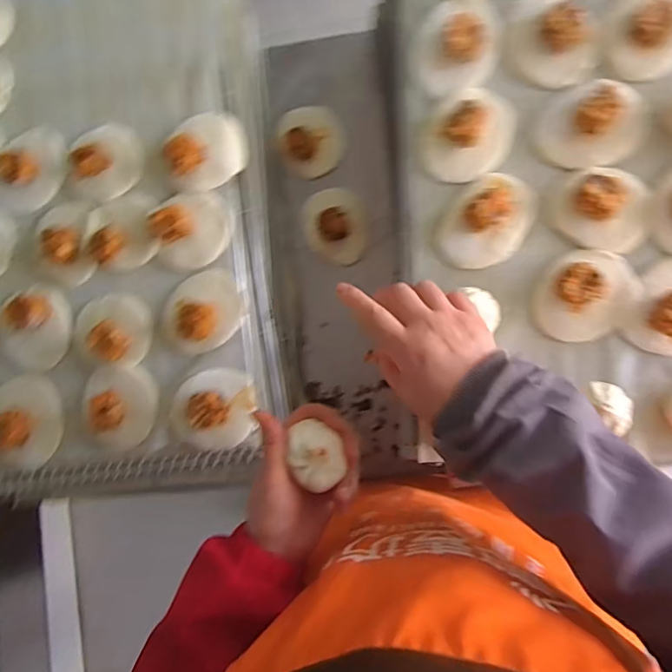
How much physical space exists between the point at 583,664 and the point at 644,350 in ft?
1.068

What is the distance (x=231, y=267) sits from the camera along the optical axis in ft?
1.923

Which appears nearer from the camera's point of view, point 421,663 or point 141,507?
point 421,663

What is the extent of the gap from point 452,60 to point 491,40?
4.7cm

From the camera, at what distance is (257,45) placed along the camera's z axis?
657mm

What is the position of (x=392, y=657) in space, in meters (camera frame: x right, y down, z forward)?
(0.029, 0.165, 0.258)

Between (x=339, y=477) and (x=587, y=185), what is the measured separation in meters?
0.369

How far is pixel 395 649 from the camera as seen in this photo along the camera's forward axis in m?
0.259

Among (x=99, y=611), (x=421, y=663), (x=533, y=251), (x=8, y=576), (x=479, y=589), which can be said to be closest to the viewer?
(x=421, y=663)

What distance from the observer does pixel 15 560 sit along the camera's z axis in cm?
74.8

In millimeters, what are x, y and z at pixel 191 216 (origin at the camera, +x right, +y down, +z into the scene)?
(-169, -139, 585)

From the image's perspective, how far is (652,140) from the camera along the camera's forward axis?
511 millimetres

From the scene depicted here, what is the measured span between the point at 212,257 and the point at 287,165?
0.620ft

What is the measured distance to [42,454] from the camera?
1.994 feet

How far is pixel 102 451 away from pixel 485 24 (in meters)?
0.639

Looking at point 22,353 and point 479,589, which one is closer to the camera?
point 479,589

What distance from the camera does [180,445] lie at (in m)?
0.591

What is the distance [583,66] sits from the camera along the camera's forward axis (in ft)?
1.703

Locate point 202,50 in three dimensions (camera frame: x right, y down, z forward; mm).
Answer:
(-162, -347, 610)

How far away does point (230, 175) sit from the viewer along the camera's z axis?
1.961 feet

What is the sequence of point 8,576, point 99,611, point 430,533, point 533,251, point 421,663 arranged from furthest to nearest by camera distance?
point 99,611 > point 8,576 > point 533,251 > point 430,533 > point 421,663

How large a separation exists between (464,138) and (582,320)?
219mm
